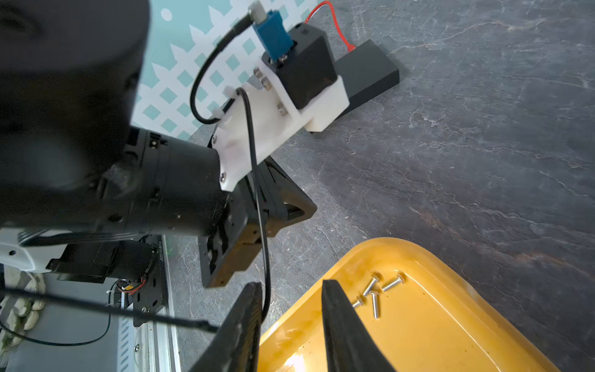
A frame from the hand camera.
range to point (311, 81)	4.5 inches
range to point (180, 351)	11.8 inches
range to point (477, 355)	7.1 inches
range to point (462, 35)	12.6 inches
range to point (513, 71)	10.5 inches
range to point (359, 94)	13.1 inches
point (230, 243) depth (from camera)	4.8 inches
